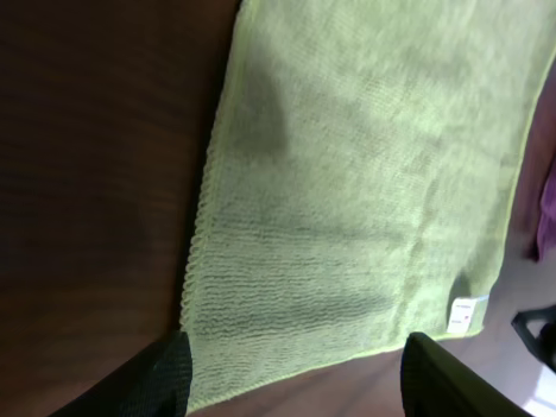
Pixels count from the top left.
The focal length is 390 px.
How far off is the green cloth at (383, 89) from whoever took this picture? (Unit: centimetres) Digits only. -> 18.4
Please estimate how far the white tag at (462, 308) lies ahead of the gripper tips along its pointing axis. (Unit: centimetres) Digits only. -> 17.7
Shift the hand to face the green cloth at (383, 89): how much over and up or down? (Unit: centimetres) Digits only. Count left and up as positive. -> [-4.4, +4.5]
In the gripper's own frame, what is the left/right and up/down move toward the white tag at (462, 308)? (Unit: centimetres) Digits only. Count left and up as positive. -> [-13.9, -13.4]
